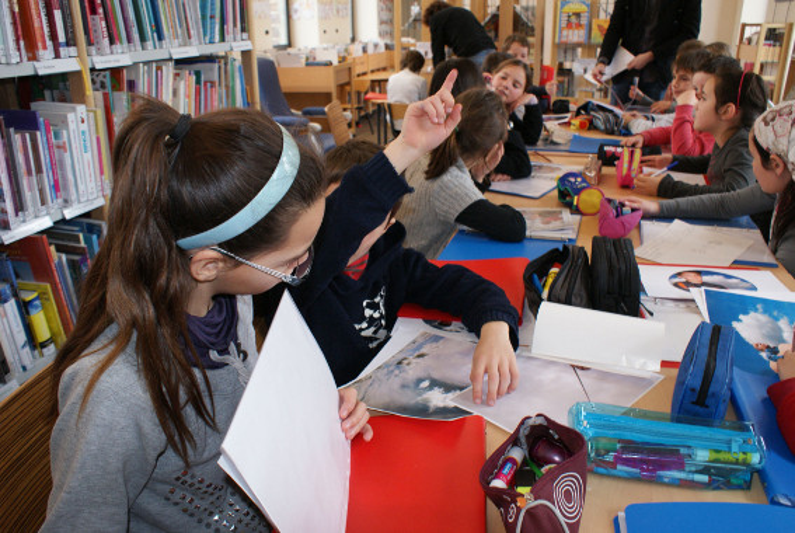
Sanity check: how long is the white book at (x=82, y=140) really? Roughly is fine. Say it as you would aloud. eighteen centimetres
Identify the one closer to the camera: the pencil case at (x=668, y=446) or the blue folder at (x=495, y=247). the pencil case
